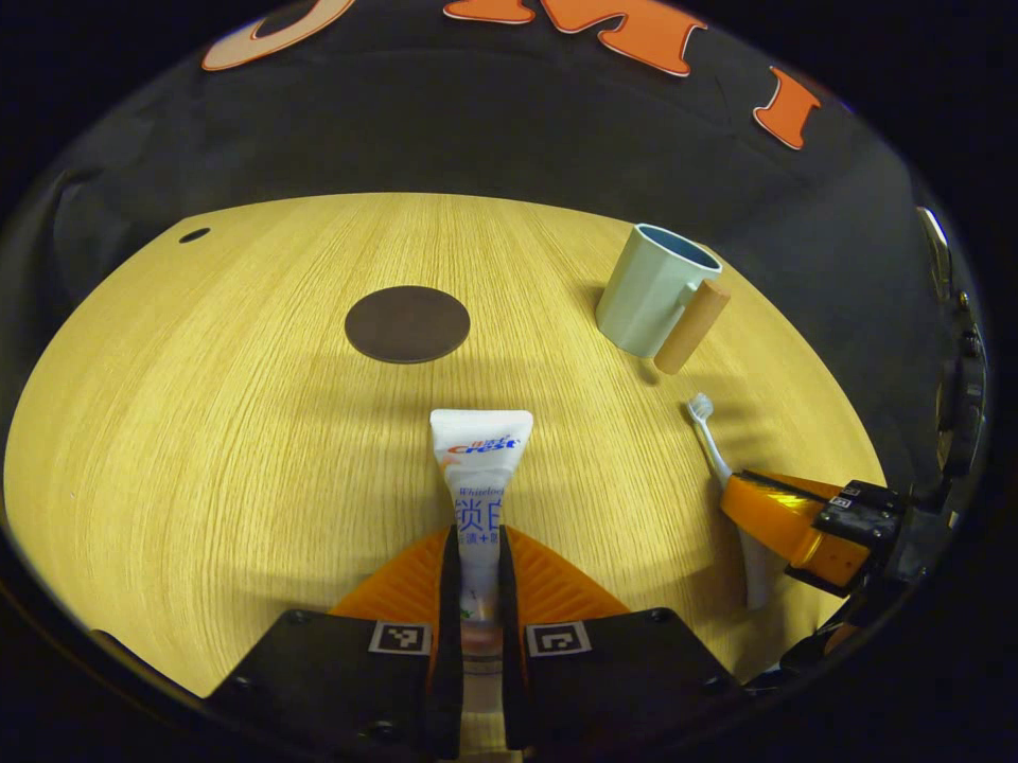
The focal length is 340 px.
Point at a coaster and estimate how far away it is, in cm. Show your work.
Pixel: (407, 324)
Edges: (345, 324), (470, 324)
Size in pixels = 470 − 345 = 125 px
Real size ≈ 9.2 cm
Distance = focal length × real size / size in pixels = 340 × 9.2 / 125 = 25.0 cm
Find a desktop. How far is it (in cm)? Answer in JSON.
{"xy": [223, 424], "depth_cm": 16.5}
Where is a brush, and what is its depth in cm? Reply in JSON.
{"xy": [716, 450], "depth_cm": 19.4}
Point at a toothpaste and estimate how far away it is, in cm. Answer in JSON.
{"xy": [477, 477], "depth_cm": 14.0}
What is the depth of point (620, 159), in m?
0.417
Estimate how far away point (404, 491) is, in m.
0.157
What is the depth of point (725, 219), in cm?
49.8
